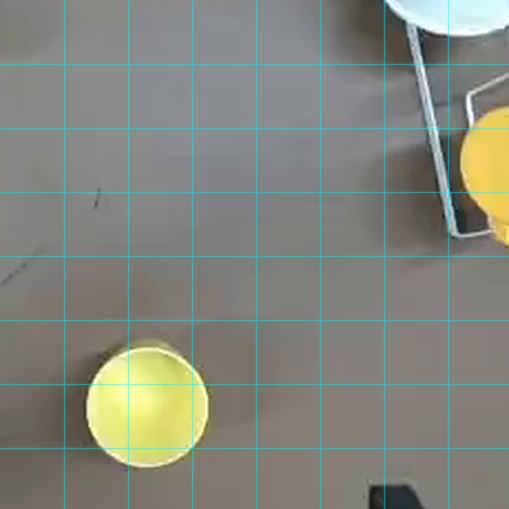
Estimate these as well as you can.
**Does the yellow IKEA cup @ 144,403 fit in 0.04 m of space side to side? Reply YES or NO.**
NO.

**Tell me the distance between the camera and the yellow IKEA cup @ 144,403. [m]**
0.604 m.

